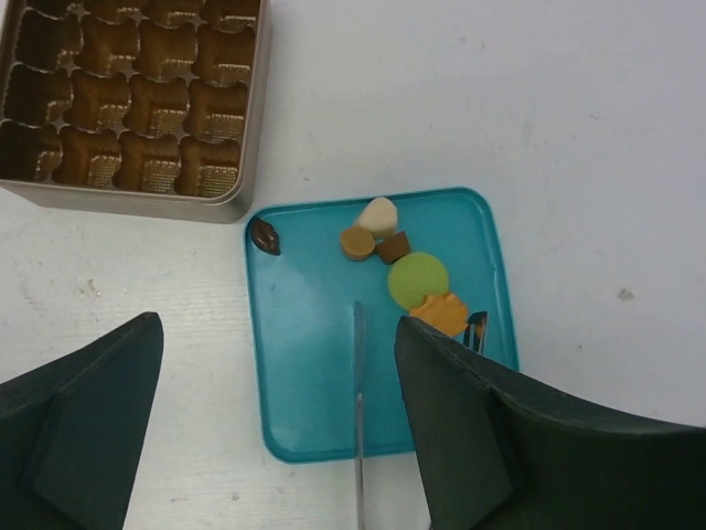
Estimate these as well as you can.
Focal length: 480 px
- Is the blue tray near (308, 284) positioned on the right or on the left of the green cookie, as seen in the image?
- left
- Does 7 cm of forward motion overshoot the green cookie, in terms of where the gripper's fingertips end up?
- no
